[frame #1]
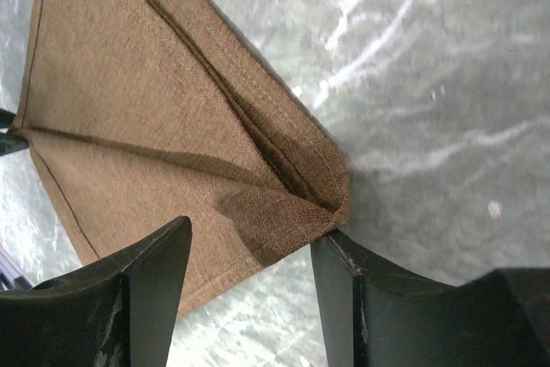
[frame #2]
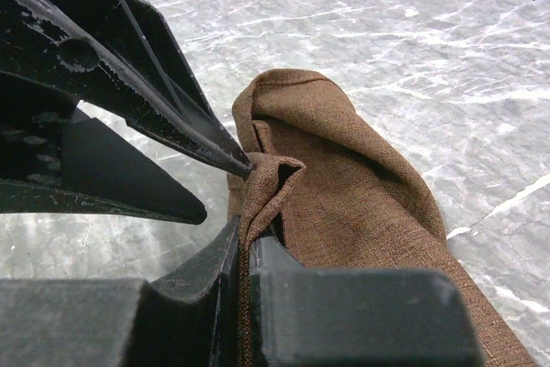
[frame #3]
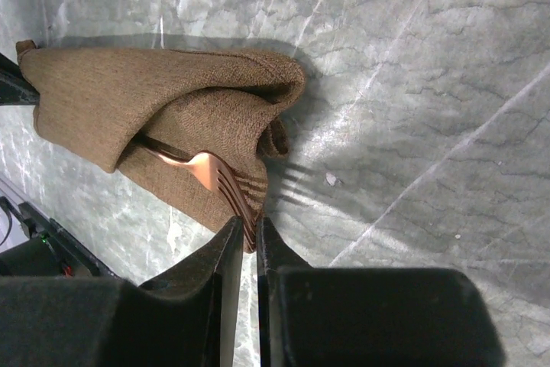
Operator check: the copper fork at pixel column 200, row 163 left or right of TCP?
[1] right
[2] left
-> 2
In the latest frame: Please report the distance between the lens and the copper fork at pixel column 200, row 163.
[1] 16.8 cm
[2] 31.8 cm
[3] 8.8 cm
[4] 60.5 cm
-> 1
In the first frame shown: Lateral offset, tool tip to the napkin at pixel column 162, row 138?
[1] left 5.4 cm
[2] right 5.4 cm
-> 1
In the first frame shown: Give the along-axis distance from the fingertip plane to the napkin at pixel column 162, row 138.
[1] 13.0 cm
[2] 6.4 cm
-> 2
